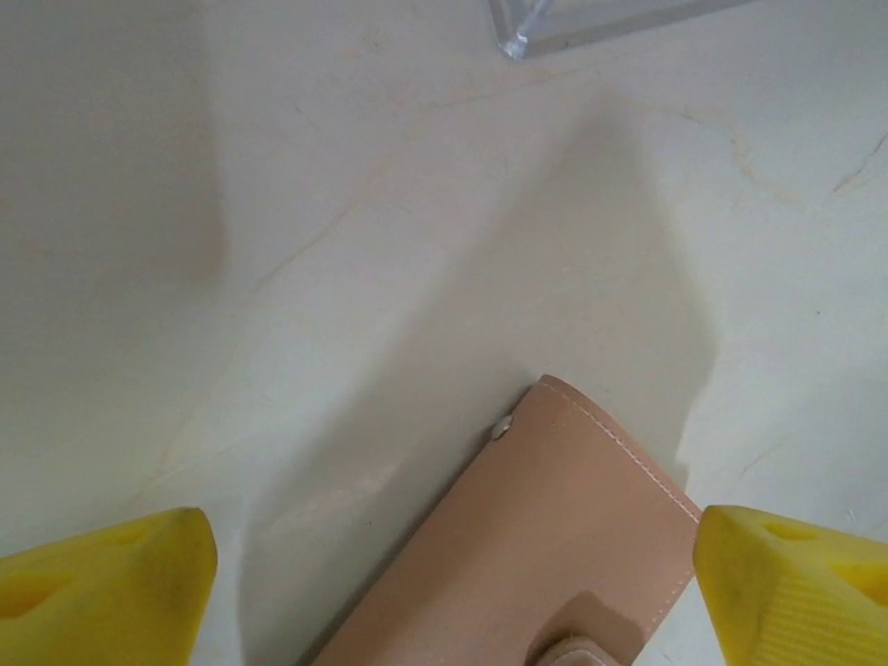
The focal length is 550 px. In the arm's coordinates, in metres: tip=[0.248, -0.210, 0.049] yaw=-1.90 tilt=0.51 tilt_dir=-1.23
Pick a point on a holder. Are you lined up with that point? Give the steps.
Holder: pixel (555, 543)
Going straight down, the gripper lands at: (395, 470)
Error right in the picture ≈ 0.030 m
Error up in the picture ≈ -0.015 m
Picture right, in the arm's axes = (cos(yaw), sin(yaw)) = (cos(-1.90), sin(-1.90)) = (-0.323, -0.946)
Picture up, in the arm's axes = (-sin(yaw), cos(yaw)) = (0.946, -0.323)
Move = error right * picture right + error up * picture up = 0.030 * (-0.323, -0.946) + (-0.015) * (0.946, -0.323) = (-0.024, -0.024) m
New position = tip + move = (0.248, -0.210) + (-0.024, -0.024) = (0.224, -0.234) m
Distance to move = sqrt((-0.024)^2 + (-0.024)^2) = 0.034 m
Lined up (within 0.02 m)? 0.034 >= 0.02, so no
